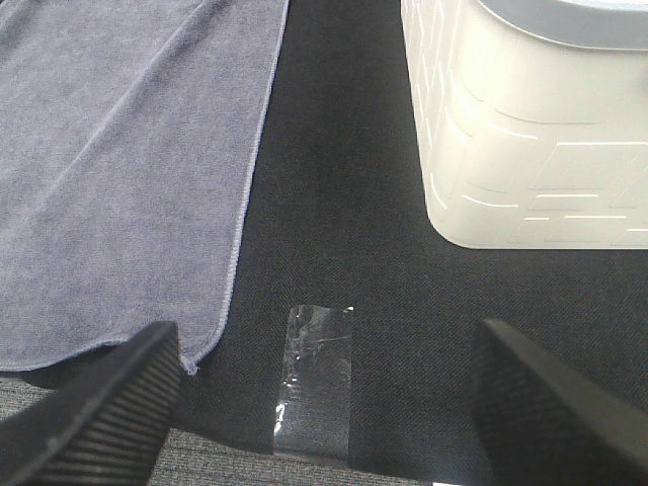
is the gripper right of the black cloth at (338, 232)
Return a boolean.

False

